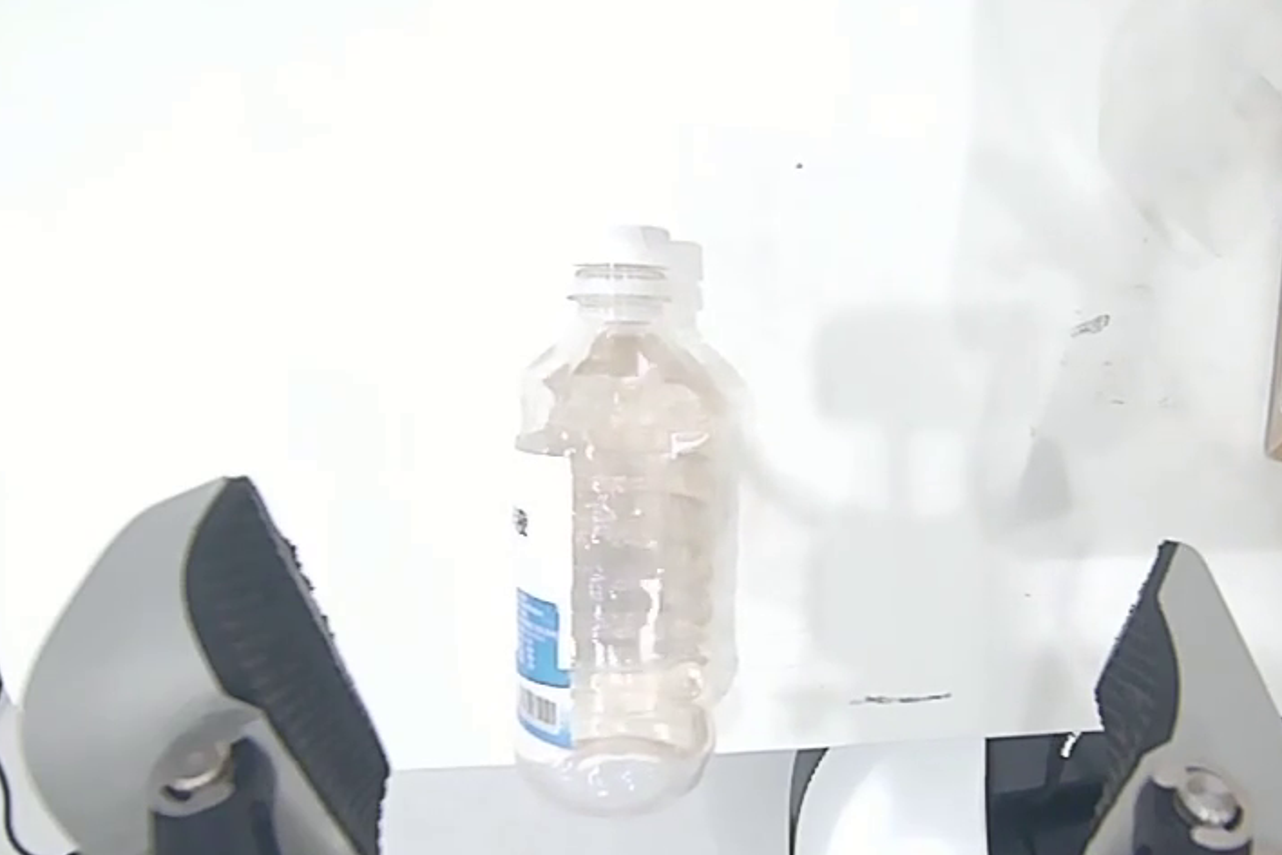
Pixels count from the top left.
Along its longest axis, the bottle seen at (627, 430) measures 7.5 inches.
